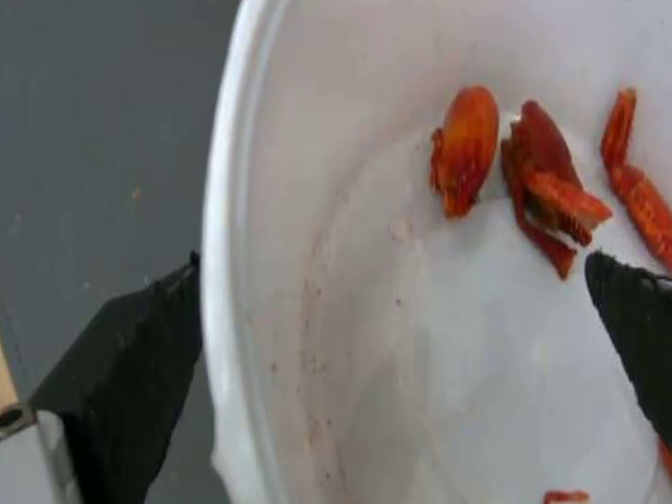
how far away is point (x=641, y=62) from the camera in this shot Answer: Around 7 in.
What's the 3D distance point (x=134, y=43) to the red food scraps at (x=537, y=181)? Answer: Around 7 in.
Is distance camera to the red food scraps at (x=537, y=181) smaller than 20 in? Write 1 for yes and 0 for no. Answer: 1
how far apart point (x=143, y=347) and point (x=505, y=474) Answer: Around 5 in.
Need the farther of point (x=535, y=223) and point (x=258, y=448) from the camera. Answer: Point (x=535, y=223).
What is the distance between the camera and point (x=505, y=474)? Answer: Around 6 in.
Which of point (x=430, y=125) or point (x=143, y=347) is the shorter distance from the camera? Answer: Point (x=143, y=347).
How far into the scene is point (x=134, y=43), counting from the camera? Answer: Around 8 in.
